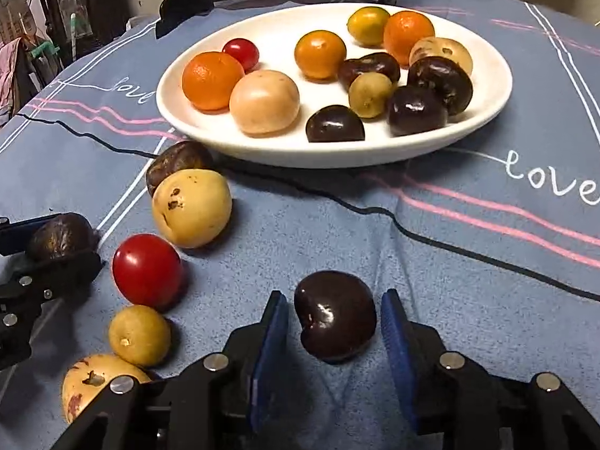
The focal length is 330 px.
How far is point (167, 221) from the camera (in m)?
0.127
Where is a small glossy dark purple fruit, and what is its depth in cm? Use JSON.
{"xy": [336, 316], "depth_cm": 10.3}
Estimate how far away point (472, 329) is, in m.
0.113
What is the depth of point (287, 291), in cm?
13.2
